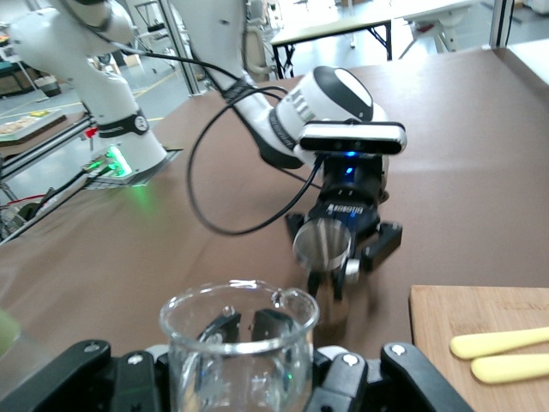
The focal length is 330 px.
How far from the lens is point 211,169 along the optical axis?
32.20 inches

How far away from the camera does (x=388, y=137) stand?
0.32 metres

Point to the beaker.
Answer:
(240, 342)

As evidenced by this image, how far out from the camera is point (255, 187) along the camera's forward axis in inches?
27.47

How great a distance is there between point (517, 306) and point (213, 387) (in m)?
0.37

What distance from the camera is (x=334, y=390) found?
9.9cm

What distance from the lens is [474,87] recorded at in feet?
2.86

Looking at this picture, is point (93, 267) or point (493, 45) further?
point (493, 45)

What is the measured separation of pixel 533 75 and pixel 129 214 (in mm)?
1056

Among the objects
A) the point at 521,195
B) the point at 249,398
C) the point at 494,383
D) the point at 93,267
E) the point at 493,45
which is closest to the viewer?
the point at 249,398

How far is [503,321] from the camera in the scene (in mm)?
334

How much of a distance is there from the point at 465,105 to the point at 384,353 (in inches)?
33.50

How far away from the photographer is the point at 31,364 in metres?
0.39

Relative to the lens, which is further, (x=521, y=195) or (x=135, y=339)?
(x=521, y=195)

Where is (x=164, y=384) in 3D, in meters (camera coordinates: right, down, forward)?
(-0.036, 0.057, 0.107)

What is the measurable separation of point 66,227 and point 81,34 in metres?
0.41

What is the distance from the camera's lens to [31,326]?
506mm

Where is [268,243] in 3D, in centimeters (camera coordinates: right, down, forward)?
(-1.4, 5.9, 54.6)
